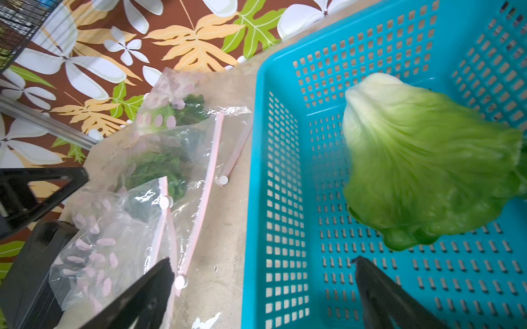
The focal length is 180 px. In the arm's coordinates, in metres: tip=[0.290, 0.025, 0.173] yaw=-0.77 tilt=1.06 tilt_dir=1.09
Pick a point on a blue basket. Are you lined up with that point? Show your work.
Blue basket: pixel (256, 142)
Where the gripper would land, going straight down: (323, 275)
Offset right in the image ≈ -0.037 m
Offset up in the image ≈ 0.123 m
Image right, in the arm's axes = (cos(yaw), sin(yaw)) = (cos(-0.77), sin(-0.77)) = (0.718, -0.696)
Image up, in the arm's axes = (-sin(yaw), cos(yaw)) = (0.696, 0.718)
Move = offset right * image right + offset up * image up = -0.037 * (0.718, -0.696) + 0.123 * (0.696, 0.718) = (0.059, 0.114) m
New position = tip + move = (0.290, 0.025) + (0.059, 0.114) = (0.349, 0.139) m
Length of the move = sqrt(0.059^2 + 0.114^2) = 0.128 m
Lined up (within 0.02 m)? 0.128 >= 0.02, so no
